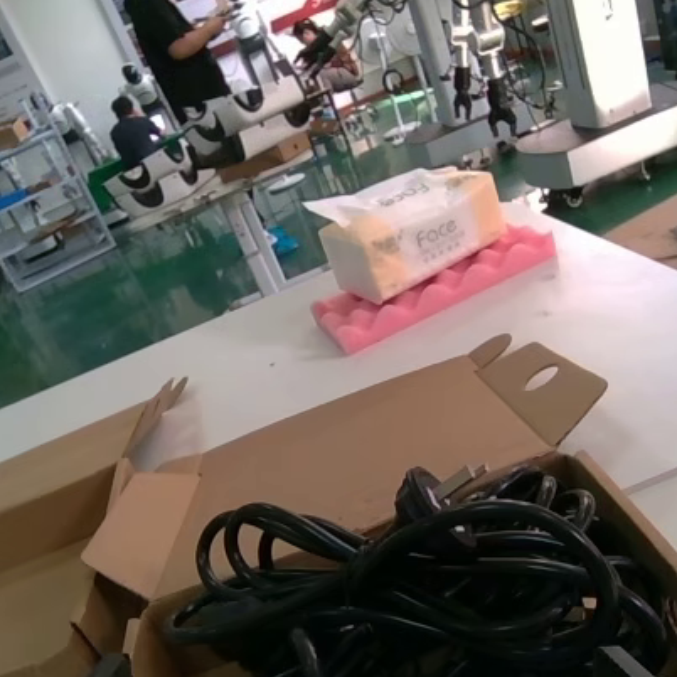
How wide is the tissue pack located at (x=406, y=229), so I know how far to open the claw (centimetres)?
16.9 centimetres
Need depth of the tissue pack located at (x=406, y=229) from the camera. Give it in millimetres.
592 millimetres
